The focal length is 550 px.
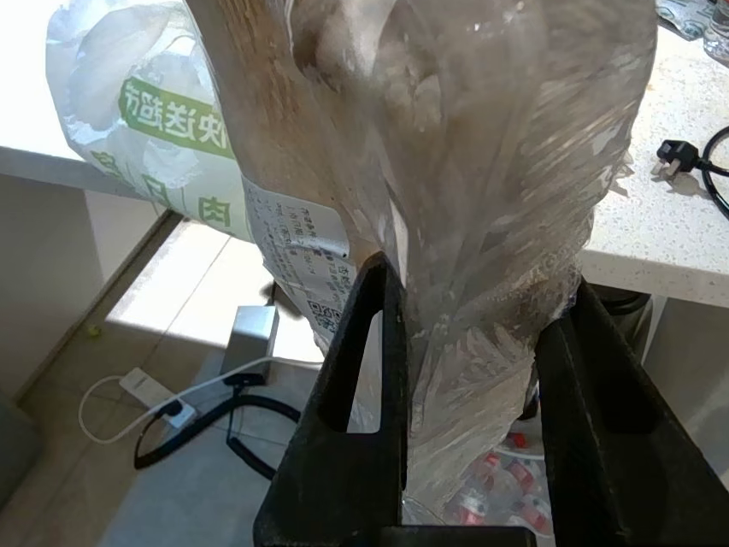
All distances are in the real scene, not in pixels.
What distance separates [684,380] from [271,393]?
866 mm

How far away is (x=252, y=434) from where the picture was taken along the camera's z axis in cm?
122.8

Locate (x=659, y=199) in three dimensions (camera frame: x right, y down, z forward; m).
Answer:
(0.261, -0.066, 0.464)

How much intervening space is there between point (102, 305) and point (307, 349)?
1.826ft

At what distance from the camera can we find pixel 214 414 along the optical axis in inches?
49.28

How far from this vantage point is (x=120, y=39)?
418 millimetres

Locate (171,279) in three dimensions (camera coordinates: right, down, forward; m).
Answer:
(-0.519, 0.018, 1.547)

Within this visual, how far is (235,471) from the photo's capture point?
1.170 meters

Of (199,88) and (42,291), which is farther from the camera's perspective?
(42,291)

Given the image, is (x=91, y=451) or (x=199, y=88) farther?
(x=91, y=451)

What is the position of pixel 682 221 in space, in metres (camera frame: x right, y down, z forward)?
(0.270, -0.044, 0.443)

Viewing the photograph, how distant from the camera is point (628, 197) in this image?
1.538 feet

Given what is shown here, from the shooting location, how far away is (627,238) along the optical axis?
0.435m

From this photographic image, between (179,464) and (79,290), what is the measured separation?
48.4 centimetres

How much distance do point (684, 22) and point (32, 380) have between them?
1.417 metres

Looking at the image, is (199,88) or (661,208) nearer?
(199,88)

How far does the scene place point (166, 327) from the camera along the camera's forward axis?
1.437 meters

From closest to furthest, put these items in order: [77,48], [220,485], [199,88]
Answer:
[199,88] < [77,48] < [220,485]

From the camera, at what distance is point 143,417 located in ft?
4.134

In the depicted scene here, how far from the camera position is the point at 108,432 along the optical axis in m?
1.257

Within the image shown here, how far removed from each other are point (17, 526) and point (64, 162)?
924 millimetres

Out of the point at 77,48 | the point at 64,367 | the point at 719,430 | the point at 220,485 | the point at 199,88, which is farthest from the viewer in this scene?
the point at 64,367

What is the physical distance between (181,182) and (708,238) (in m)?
0.415
